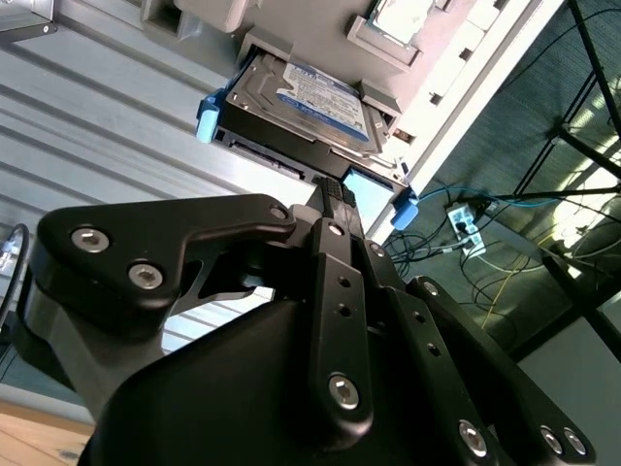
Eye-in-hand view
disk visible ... Y.
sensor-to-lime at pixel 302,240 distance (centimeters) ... Lime not visible.
